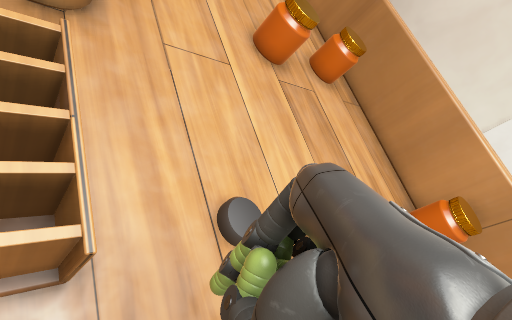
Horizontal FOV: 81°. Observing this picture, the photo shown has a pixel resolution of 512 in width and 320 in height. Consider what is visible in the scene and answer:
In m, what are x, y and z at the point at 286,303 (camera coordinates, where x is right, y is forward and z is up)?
(0.010, 0.094, -0.045)

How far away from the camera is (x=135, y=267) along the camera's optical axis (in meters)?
0.30

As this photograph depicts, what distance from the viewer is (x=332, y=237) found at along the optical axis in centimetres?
9.8

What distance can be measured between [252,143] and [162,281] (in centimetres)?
27.0

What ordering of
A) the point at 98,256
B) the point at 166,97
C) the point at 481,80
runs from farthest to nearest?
the point at 481,80 → the point at 166,97 → the point at 98,256

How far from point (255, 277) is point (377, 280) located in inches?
3.05

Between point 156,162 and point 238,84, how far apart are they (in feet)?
0.87

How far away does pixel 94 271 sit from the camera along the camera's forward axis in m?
0.27

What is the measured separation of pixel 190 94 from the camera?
18.62 inches

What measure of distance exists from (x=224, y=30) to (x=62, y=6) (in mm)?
322

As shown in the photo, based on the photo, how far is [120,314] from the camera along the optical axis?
0.882ft

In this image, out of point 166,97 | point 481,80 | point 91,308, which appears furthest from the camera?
point 481,80

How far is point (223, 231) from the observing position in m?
0.38

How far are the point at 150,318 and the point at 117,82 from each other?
0.940 ft

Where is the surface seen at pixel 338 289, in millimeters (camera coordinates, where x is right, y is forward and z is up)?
(23, 85, -37)

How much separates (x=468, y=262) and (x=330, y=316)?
0.130ft

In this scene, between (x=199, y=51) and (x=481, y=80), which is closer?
(x=199, y=51)

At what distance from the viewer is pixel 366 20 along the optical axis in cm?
92.9

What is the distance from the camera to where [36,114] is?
0.22 m

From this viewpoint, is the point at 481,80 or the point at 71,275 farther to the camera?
the point at 481,80

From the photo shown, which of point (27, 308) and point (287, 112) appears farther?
point (287, 112)

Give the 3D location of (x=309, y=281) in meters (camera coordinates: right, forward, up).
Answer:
(0.016, 0.092, -0.037)

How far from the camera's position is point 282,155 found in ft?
1.80
